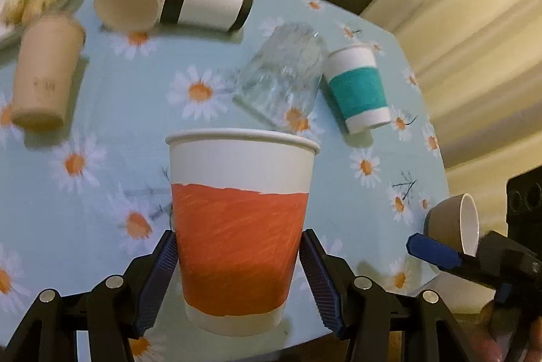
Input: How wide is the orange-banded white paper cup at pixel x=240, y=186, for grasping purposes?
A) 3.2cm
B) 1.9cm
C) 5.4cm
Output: C) 5.4cm
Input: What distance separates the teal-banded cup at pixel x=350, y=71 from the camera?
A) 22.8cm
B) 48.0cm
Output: A) 22.8cm
